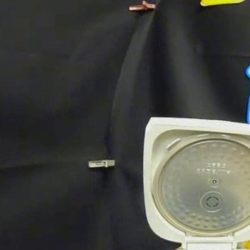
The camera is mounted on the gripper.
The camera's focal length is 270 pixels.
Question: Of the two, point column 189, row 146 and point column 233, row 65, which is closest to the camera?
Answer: point column 189, row 146

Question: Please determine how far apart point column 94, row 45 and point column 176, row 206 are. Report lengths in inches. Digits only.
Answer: 31

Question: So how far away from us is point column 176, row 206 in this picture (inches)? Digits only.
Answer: 17

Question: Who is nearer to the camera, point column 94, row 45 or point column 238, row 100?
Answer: point column 238, row 100

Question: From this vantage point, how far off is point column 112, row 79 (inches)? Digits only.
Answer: 41

